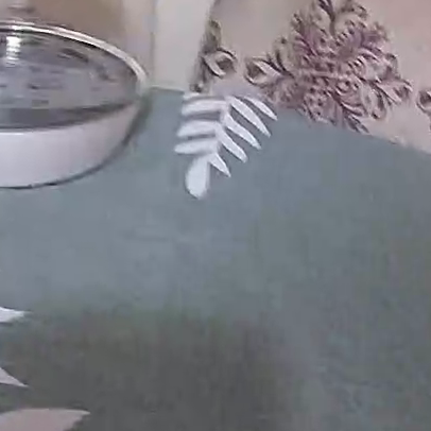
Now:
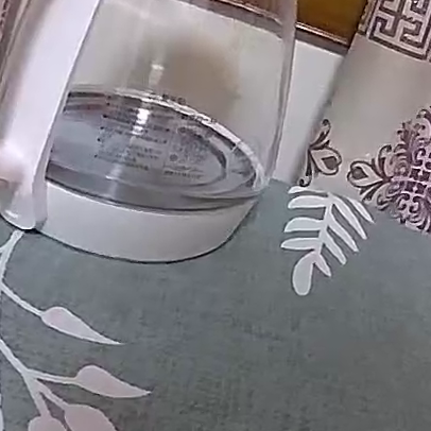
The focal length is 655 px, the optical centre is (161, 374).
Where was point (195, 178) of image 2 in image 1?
[68, 93]
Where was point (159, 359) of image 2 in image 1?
[38, 279]
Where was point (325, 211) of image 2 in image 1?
[221, 113]
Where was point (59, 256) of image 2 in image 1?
out of view
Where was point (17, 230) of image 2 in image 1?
out of view
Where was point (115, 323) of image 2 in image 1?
out of view
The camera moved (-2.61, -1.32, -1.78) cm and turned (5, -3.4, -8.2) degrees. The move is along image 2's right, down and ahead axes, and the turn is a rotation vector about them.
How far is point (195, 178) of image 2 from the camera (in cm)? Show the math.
Same point in image 1: (68, 93)
Lens distortion: too large to triangulate
Depth by eye ≈ 31.3 cm
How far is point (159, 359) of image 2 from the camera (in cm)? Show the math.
Same point in image 1: (38, 279)
Lens distortion: small
With the camera's turn undone = (38, 279) rotated by (-5, 3.4, 8.2) degrees = (89, 324)
Shift in x = 89 − 159 = -70 px
Pixels from centre = 89 − 161 = -72 px
Depth = (focal length × move right − pixels from centre × move ahead) ÷ shift = (655 × (-2.61) − (-72) × (-1.78)) ÷ (-70) = (-1709.55 − 128.16) ÷ (-70) = -1837.71 ÷ (-70) = 26.3 cm
